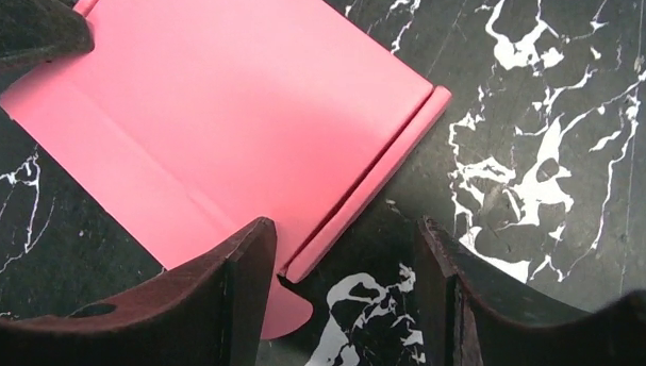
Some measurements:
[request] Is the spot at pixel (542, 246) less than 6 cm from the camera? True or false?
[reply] False.
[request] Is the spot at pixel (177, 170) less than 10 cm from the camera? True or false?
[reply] False.
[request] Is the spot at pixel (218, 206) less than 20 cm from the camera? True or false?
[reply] True.
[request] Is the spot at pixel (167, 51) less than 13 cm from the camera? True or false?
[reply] False.
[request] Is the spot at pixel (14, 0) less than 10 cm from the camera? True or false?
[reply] False.
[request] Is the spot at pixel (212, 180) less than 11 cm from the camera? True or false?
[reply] False.
